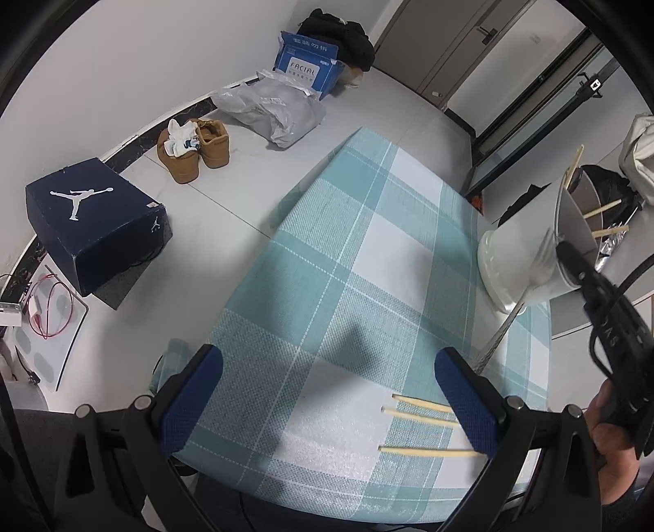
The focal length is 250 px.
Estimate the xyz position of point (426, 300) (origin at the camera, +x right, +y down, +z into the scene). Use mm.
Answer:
(88, 18, 211)

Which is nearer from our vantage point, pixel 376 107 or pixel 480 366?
pixel 480 366

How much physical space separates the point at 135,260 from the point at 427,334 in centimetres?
52.6

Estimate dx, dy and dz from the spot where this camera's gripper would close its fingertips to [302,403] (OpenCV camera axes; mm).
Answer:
(-15, 41, 11)

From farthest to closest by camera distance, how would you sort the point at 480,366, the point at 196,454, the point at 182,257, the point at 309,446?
the point at 182,257 > the point at 480,366 > the point at 309,446 > the point at 196,454

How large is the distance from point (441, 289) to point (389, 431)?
5.38 inches

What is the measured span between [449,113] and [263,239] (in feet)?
7.20

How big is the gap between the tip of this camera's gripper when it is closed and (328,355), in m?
0.03

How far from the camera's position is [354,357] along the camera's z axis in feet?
0.54

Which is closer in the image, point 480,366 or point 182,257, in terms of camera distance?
point 480,366

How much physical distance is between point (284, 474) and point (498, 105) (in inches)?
100.73

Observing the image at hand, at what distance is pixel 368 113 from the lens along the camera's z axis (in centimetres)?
113.0

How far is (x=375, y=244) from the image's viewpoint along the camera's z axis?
21.0 centimetres

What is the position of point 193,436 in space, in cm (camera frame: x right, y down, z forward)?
(-7.6, 8.9, 10.9)

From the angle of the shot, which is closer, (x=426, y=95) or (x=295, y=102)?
(x=295, y=102)

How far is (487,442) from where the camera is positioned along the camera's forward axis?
0.06 meters

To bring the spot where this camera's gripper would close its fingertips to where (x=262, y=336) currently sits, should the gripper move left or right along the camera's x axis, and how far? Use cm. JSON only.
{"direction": "left", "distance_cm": 3.9}

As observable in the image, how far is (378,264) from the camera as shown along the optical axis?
0.20 meters

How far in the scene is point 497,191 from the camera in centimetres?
95.8

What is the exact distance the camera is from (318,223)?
195mm

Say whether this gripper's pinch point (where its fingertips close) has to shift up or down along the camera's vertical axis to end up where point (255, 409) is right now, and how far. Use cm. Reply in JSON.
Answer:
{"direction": "down", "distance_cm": 4.1}

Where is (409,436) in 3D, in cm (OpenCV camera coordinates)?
(6.2, 11.8, 15.8)

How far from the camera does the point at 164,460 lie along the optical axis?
0.04m

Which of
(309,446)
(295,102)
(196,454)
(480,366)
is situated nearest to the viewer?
(196,454)

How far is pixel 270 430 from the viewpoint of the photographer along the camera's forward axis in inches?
5.02

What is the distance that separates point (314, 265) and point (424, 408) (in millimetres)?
142

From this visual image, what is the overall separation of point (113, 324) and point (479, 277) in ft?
2.23
